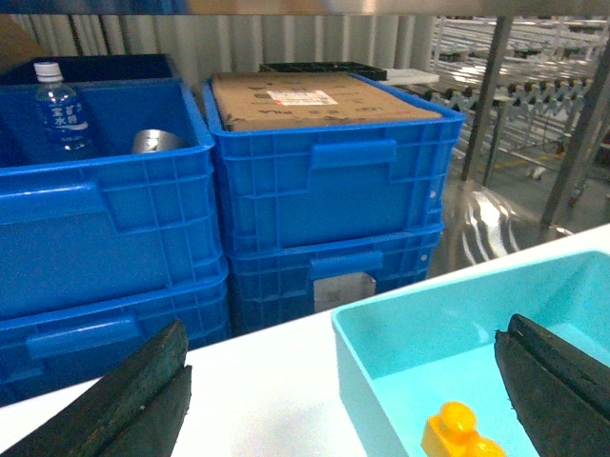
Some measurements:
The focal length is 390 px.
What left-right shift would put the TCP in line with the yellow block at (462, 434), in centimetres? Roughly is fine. Right 10cm
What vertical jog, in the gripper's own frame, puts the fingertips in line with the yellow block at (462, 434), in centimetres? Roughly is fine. Down 20cm
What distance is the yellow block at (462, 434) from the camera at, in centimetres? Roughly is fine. 28cm
